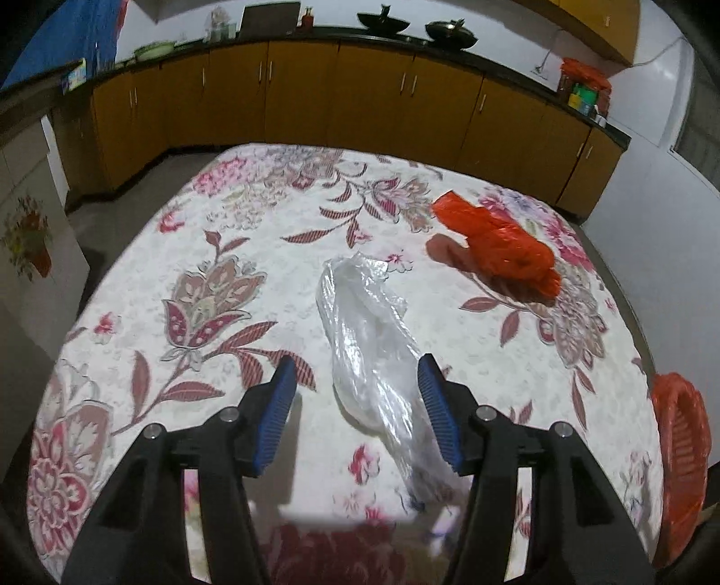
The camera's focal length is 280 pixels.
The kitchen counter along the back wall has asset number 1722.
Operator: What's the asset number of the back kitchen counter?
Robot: It's 1722.
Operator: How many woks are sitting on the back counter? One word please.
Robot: Two
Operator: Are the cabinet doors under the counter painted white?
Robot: No, they're brown.
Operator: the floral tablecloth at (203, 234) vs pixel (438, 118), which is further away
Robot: Pixel (438, 118).
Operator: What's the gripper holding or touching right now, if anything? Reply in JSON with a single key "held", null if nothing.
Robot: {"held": null}
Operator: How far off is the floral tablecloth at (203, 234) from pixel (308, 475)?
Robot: Approx. 20.6 cm.
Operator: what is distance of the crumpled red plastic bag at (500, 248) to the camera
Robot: Approx. 19.4 cm.
